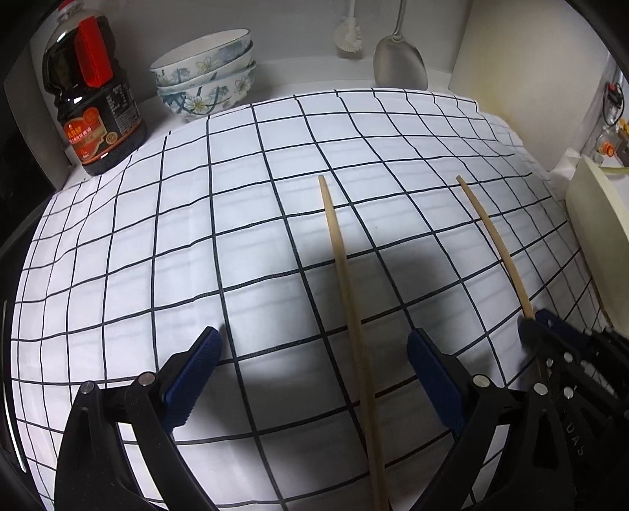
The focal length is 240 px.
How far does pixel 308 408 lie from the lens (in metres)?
0.099

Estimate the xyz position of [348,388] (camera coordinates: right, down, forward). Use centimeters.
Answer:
(1.6, 6.0, 10.4)

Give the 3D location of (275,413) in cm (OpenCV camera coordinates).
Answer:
(-1.8, 7.1, 9.7)

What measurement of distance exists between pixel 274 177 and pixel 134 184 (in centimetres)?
13.3

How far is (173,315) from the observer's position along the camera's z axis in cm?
11.8

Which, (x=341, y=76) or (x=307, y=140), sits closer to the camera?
(x=307, y=140)

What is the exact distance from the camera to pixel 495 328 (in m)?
0.118

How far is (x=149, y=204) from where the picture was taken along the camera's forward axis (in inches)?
6.23

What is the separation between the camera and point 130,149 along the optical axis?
198mm

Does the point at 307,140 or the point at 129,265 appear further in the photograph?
the point at 307,140

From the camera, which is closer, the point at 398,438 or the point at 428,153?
the point at 398,438

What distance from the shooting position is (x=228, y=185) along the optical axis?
0.168 m

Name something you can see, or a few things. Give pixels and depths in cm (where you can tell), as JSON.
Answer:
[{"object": "soy sauce bottle", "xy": [93, 109]}, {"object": "hanging metal spatula", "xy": [399, 63], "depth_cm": 22.2}, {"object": "checked cloth", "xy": [158, 236], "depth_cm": 14.5}, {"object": "brush", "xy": [347, 38]}]

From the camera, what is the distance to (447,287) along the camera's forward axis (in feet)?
0.434

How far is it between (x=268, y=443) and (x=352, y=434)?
1.56 inches

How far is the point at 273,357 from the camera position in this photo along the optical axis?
0.363 ft

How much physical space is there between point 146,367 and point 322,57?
420 millimetres

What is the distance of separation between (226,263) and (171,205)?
0.076 metres
